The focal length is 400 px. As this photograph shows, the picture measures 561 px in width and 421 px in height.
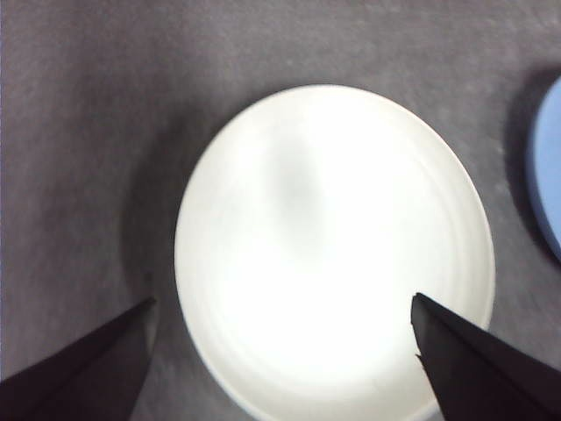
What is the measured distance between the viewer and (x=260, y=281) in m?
0.243

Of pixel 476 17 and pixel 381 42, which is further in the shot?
pixel 476 17

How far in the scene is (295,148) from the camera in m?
0.261

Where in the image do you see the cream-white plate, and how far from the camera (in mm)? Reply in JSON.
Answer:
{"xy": [333, 254], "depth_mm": 260}

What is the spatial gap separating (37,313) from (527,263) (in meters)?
0.329

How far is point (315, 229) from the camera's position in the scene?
25.9cm

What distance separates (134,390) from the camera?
0.350ft

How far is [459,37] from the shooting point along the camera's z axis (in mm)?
328

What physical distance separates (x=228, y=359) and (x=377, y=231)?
0.417ft

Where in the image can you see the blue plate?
(551, 167)

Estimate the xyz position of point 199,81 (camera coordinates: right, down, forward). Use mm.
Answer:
(-57, -84, 258)

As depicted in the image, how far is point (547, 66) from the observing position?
35.0cm

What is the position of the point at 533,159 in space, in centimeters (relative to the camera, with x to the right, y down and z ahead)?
(18.2, -3.8, 29.6)

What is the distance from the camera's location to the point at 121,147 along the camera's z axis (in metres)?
0.236

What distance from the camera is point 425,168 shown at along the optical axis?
0.279 m

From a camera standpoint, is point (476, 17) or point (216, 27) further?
point (476, 17)

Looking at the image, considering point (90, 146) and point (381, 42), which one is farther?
point (381, 42)

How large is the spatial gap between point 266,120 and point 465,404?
0.190m

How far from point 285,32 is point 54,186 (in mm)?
180
